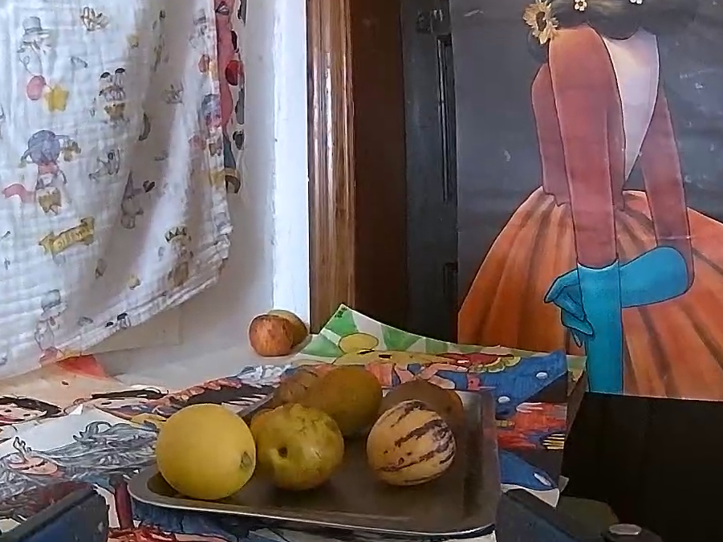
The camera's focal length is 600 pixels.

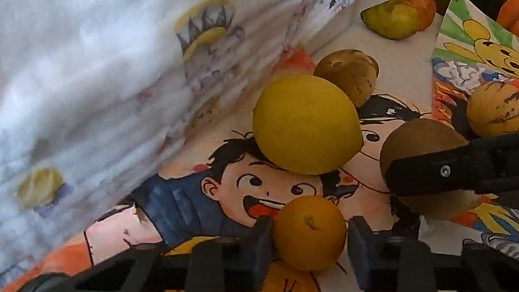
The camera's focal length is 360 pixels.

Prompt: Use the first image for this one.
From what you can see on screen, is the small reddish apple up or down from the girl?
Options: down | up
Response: down

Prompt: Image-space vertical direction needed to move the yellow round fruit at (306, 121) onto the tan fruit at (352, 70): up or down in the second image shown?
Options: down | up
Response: up

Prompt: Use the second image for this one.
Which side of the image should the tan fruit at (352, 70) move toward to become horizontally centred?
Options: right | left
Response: left

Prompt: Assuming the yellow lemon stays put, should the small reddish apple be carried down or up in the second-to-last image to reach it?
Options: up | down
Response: down

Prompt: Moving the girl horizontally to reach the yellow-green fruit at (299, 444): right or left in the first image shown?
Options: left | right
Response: left

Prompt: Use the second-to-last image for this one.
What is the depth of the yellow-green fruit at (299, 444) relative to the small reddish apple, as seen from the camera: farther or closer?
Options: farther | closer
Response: closer

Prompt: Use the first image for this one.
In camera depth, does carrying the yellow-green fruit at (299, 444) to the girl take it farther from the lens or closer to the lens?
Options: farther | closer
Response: farther

